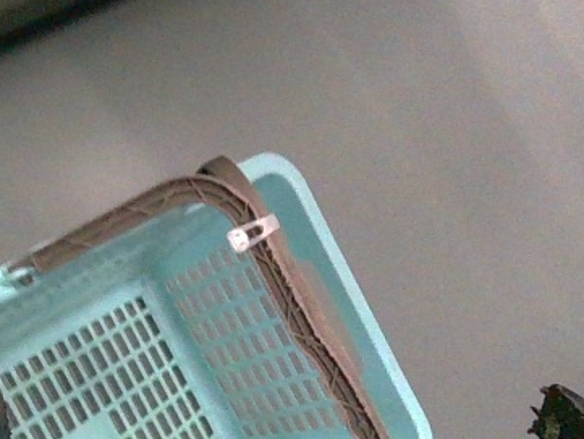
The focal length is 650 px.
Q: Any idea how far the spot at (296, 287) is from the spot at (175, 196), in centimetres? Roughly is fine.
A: Approximately 7 cm
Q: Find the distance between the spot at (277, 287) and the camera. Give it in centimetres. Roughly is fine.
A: Approximately 30 cm
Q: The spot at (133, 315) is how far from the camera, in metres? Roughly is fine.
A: Approximately 0.60 m
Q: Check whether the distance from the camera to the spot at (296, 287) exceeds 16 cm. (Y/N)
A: Y
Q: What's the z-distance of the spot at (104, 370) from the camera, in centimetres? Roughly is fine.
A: Approximately 56 cm
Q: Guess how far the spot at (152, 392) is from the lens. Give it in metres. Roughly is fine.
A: Approximately 0.58 m
